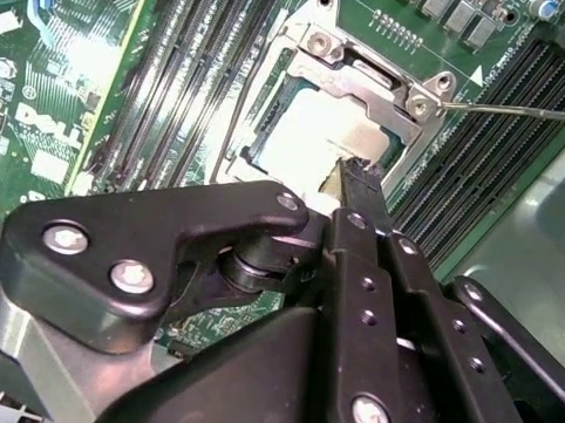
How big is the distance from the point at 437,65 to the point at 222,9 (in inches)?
3.30

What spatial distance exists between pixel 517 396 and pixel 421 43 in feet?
0.422

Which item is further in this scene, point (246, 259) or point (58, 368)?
point (246, 259)

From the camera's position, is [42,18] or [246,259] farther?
[42,18]

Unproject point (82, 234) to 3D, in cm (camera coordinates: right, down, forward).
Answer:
(-3.2, 0.4, 7.5)

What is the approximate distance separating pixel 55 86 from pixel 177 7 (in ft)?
0.194

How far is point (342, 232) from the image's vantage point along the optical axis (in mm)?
113

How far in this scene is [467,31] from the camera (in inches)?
6.62

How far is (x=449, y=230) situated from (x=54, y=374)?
0.182 m

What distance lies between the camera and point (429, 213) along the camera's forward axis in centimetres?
20.8

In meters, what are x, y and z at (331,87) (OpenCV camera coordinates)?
(0.019, -0.047, 0.175)

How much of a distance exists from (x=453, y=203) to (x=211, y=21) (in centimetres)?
12.6

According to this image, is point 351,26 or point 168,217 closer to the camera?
point 168,217

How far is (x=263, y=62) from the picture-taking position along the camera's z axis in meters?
0.178

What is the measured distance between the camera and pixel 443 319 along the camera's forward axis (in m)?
0.092

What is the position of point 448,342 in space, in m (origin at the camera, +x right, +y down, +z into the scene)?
(0.031, 0.025, 0.085)

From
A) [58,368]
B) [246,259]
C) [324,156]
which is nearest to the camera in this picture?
[58,368]

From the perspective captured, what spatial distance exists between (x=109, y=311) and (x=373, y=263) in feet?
0.196

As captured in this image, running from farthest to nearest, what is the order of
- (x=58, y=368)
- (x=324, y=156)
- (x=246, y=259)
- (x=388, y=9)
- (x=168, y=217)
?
1. (x=324, y=156)
2. (x=388, y=9)
3. (x=246, y=259)
4. (x=168, y=217)
5. (x=58, y=368)

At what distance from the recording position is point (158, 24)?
170mm

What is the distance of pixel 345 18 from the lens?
0.170m

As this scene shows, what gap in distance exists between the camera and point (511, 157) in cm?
19.4

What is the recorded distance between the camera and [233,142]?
7.55 inches
